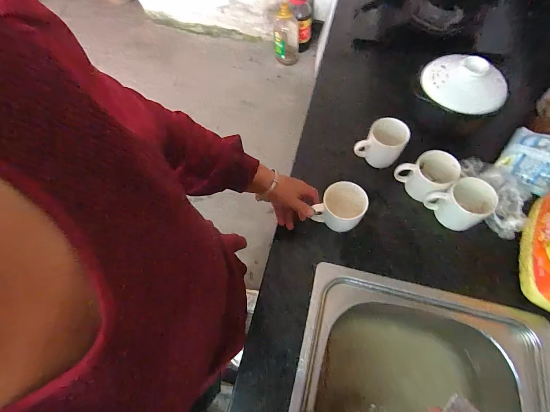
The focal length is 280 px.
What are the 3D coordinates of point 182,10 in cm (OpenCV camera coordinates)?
(-63.9, -134.8, 196.0)

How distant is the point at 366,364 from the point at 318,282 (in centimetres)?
23.6

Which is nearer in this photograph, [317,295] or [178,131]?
[178,131]

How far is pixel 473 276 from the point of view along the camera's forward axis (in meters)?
0.52

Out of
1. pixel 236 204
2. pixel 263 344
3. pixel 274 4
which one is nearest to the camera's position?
pixel 263 344

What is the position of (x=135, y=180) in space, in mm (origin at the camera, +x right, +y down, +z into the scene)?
(-99, -18, 202)

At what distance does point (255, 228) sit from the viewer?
1409mm

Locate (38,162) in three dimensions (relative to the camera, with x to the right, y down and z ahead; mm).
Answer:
(-134, -25, 161)

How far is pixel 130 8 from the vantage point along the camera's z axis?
219.5 cm

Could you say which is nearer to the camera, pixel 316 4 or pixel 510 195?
pixel 510 195

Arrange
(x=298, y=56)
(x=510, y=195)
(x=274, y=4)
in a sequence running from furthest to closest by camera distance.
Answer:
(x=298, y=56) > (x=274, y=4) > (x=510, y=195)

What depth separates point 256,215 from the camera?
1423 mm

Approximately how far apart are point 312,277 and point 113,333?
15.89 inches

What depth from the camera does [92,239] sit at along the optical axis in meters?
0.18

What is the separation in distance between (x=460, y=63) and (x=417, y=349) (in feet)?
1.95

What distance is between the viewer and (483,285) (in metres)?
0.51

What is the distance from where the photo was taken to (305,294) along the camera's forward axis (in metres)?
0.53

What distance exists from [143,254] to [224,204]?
4.005 ft

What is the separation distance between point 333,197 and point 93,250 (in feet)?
1.42

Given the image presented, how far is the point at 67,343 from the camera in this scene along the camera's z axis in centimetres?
16.8

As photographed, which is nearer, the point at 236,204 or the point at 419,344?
the point at 419,344

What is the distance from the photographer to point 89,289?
6.94 inches

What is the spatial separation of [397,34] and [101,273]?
1.01 m
